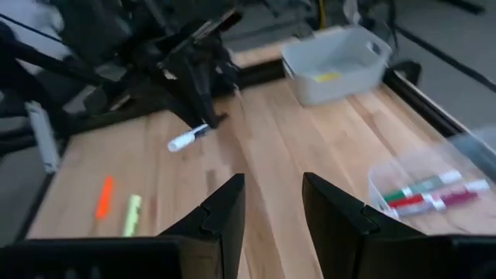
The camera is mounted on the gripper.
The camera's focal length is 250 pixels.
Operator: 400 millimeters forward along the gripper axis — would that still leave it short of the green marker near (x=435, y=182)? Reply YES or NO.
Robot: NO
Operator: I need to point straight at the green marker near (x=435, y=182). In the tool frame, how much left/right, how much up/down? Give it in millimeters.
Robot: Right: 244 millimeters and down: 124 millimeters
